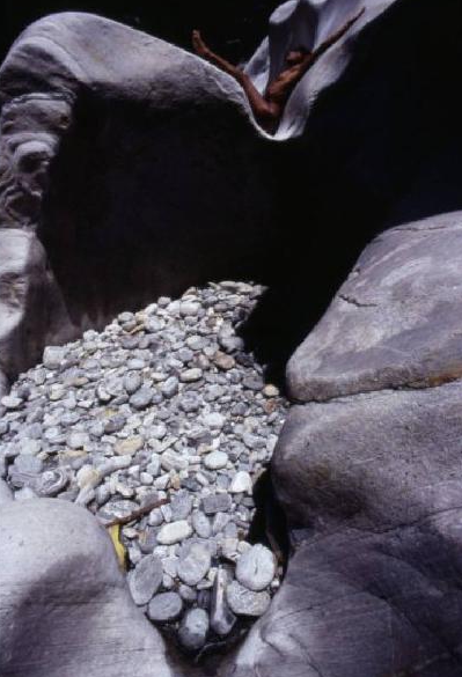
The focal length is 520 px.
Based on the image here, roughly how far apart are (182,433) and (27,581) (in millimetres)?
754

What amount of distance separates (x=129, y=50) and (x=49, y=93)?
1.08 feet

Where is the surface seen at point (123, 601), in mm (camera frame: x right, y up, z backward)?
(-247, -604, -1199)

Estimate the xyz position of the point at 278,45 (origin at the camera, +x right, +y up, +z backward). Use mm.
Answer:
(276, 1704, -3020)

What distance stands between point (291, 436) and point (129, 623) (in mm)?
561

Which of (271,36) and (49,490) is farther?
(271,36)

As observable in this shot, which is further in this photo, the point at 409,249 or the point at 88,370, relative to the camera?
the point at 88,370

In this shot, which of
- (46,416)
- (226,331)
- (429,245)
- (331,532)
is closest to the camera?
(331,532)

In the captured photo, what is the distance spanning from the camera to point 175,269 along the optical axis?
7.44ft

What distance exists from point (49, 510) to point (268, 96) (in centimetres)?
193

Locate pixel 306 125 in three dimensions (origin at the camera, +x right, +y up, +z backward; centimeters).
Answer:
(28, 78, -191)

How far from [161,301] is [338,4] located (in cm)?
171

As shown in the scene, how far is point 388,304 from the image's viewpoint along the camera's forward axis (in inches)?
51.3

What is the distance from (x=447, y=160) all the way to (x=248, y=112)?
0.77 meters

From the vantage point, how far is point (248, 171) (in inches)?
83.2

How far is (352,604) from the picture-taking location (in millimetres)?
1010

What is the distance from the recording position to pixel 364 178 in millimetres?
2057

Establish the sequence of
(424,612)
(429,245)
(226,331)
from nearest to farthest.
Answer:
(424,612) → (429,245) → (226,331)

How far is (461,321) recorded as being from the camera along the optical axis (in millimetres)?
1091

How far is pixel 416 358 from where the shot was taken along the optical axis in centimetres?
105

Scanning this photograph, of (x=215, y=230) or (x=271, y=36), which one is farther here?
(x=271, y=36)

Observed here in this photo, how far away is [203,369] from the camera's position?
1.93 m

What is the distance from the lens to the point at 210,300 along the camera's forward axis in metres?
2.28
